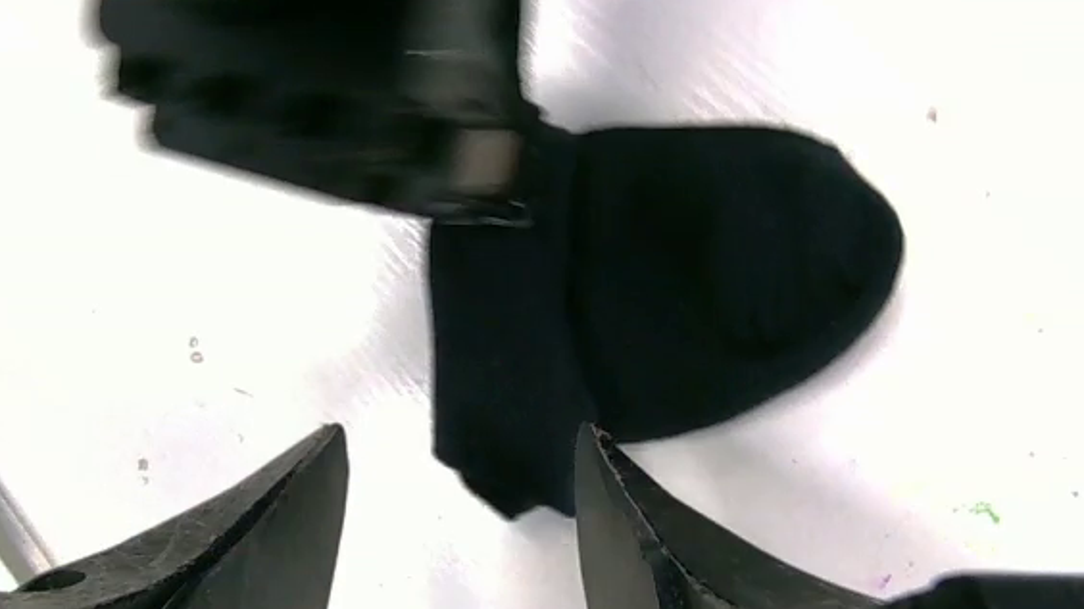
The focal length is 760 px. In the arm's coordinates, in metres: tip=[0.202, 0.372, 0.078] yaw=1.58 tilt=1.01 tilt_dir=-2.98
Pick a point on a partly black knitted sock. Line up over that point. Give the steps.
Partly black knitted sock: pixel (696, 267)
Spot straight below the gripper: (517, 448)
Error right in the picture ≈ 0.048 m
Error up in the picture ≈ 0.048 m
Picture right, in the arm's axes = (cos(yaw), sin(yaw)) = (cos(1.58), sin(1.58)) = (-0.009, 1.000)
Picture up, in the arm's axes = (-sin(yaw), cos(yaw)) = (-1.000, -0.009)
Move = error right × picture right + error up × picture up = 0.048 × (-0.009, 1.000) + 0.048 × (-1.000, -0.009) = (-0.048, 0.048) m
Goal = tip + move = (0.202, 0.372) + (-0.048, 0.048) = (0.154, 0.420) m
Length of the move = √((-0.048)² + 0.048²) = 0.068 m
Lined up to begin with (within 0.02 m)? 0.068 ≥ 0.02, so no
